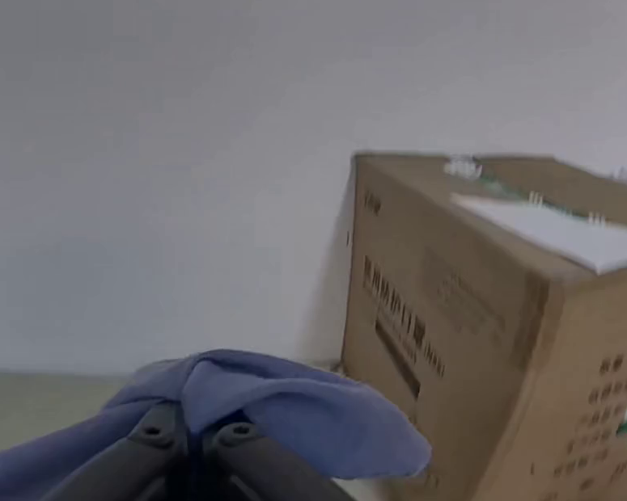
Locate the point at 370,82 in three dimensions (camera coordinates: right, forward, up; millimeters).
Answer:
(129, 918, 342)

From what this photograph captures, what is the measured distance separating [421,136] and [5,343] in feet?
3.561

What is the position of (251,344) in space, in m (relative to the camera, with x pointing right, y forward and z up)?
(-0.142, 1.071, -0.224)

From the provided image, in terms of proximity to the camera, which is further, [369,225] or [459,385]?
[369,225]

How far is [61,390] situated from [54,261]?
303 mm

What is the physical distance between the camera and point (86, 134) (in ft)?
2.662

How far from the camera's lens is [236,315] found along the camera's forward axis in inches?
40.72

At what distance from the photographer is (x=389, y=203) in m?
0.815

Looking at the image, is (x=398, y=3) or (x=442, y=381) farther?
(x=398, y=3)

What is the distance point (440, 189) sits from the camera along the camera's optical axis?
73.2 cm

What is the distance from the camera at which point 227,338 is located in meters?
1.049

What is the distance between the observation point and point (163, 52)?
0.795 meters

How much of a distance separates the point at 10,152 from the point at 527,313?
36.80 inches

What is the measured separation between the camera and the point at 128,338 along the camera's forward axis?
98.7 centimetres

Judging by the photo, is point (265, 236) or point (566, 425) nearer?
point (566, 425)

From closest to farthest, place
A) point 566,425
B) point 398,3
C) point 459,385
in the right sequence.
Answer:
point 566,425 → point 459,385 → point 398,3

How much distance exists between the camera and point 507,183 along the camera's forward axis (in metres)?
0.846

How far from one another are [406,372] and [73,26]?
884 mm

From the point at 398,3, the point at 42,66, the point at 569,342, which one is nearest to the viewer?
the point at 569,342

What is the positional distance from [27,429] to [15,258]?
37.9cm

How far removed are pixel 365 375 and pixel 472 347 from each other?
42.8cm

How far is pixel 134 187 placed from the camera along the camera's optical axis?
0.875m

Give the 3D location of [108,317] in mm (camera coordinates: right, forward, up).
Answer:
(-455, 959, -158)
